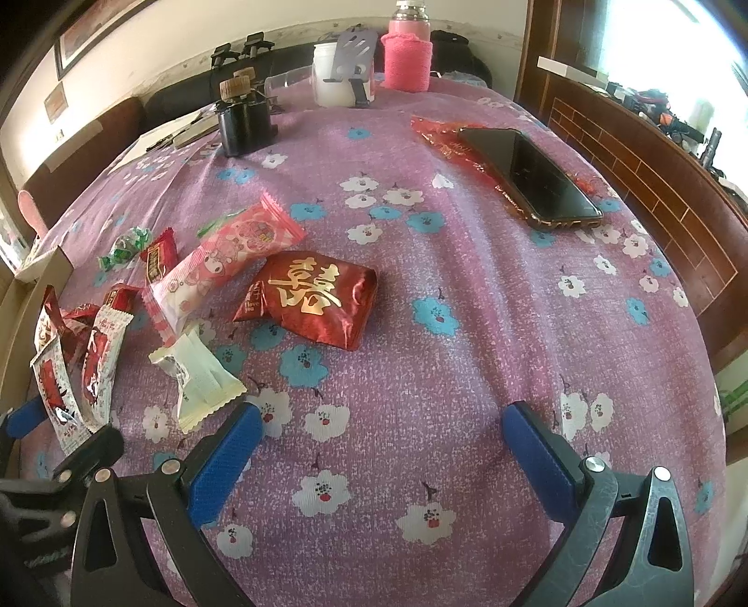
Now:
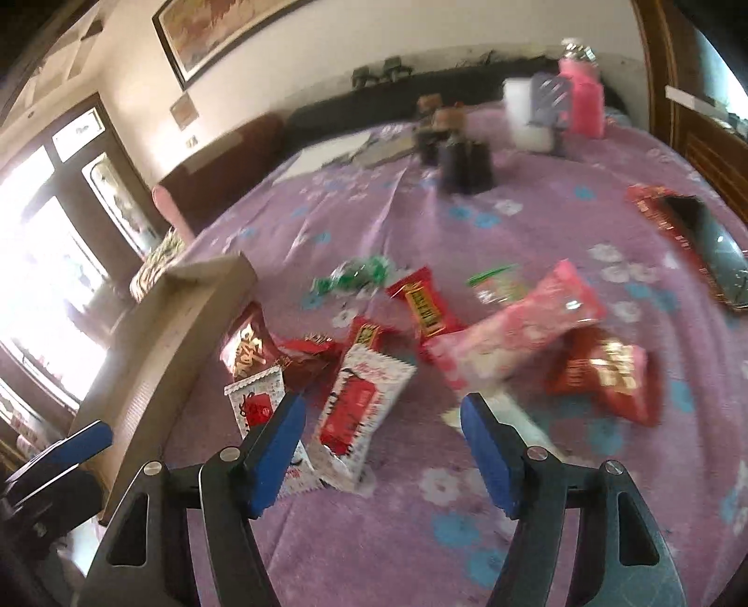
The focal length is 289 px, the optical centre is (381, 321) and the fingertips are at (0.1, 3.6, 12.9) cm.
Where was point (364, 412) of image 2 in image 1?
[99, 361]
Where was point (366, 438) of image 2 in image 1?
[104, 384]
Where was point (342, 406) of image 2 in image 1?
[90, 359]
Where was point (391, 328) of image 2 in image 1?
[136, 288]
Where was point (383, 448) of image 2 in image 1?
[122, 394]
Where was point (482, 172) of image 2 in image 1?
[260, 131]
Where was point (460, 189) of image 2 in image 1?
[237, 151]
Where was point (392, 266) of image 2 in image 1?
[153, 234]
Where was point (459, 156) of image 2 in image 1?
[238, 120]
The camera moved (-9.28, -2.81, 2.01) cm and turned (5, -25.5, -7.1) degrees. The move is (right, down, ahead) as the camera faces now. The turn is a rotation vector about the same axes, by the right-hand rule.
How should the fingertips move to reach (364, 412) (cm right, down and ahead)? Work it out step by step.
Same point in image 1: (99, 361)
Lens distortion: too large to triangulate
Estimated depth ≈ 14.0 cm
Right of the camera ≈ -0.8 cm
Down from the camera ≈ 4.6 cm
From the fingertips = (right, down, depth) - fingertips = (-0.8, 4.6, 14.0) - (0.1, 3.6, 12.9) = (-0.9, 1.0, 1.1) cm
If I closed now, would that point be between the fingertips? maybe
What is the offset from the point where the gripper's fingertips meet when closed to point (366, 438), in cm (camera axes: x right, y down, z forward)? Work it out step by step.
Same point in image 1: (104, 384)
Lens distortion: too large to triangulate
Estimated depth ≈ 13.6 cm
Right of the camera ≈ -0.7 cm
Down from the camera ≈ 5.9 cm
From the fingertips = (right, down, depth) - fingertips = (-0.7, 5.9, 13.6) - (0.1, 3.6, 12.9) = (-0.8, 2.3, 0.7) cm
If I closed now, would that point be between the fingertips? no
